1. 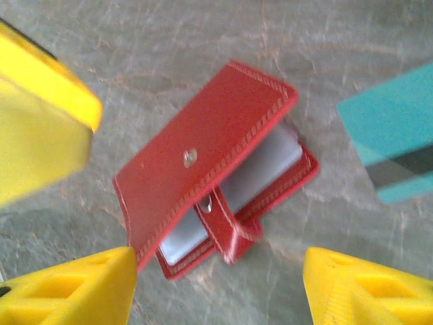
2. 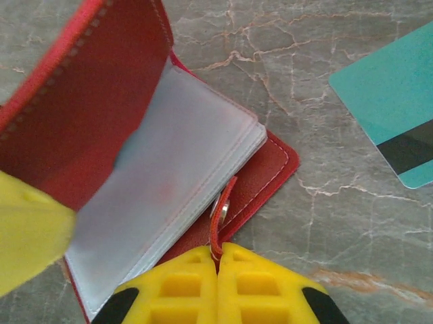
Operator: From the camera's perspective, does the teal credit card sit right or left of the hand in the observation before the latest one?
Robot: Right
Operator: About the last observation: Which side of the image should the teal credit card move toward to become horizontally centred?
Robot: Left
